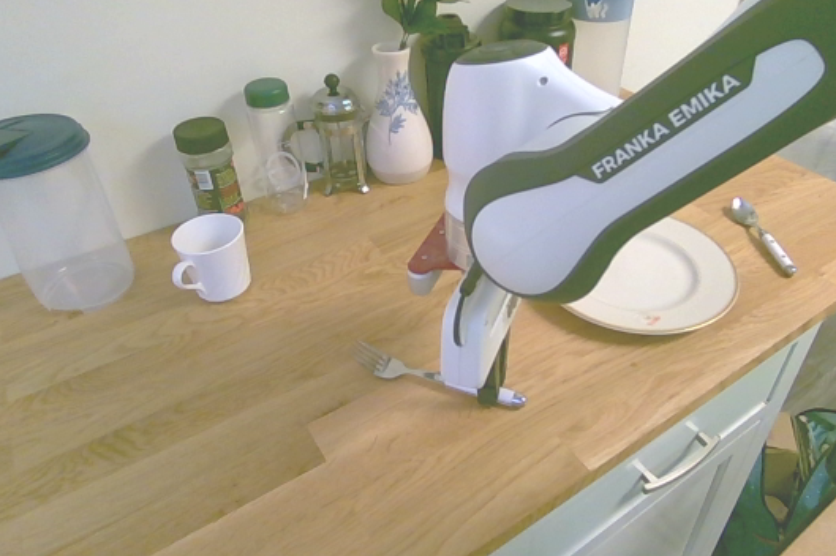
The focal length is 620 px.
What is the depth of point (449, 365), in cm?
49.6
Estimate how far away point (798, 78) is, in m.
0.270
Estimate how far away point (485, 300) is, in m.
0.486
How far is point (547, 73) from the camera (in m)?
0.427
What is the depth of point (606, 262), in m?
0.350
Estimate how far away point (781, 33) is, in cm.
26.5
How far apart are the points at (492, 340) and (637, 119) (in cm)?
25.5
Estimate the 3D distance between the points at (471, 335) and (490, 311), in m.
0.025
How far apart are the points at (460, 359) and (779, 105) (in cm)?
29.6
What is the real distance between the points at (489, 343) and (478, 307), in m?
0.040
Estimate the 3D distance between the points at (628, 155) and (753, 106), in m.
0.060
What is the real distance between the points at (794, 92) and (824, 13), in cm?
3.3
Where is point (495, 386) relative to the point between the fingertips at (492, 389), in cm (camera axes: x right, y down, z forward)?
0.2, -0.8, -2.2
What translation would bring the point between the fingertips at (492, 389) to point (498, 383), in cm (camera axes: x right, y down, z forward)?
0.4, -1.2, -2.7
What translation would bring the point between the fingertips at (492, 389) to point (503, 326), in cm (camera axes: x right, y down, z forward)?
0.4, -7.6, -9.2
